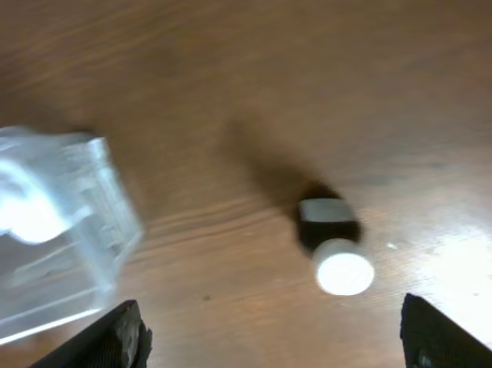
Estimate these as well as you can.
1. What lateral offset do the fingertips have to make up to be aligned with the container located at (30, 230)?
left: 148 mm
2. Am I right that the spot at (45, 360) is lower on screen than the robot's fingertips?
yes
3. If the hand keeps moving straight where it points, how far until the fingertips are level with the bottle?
roughly 97 mm
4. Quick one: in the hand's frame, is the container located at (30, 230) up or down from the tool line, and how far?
down: 45 mm
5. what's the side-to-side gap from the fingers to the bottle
right: 55 mm
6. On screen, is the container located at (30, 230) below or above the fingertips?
above
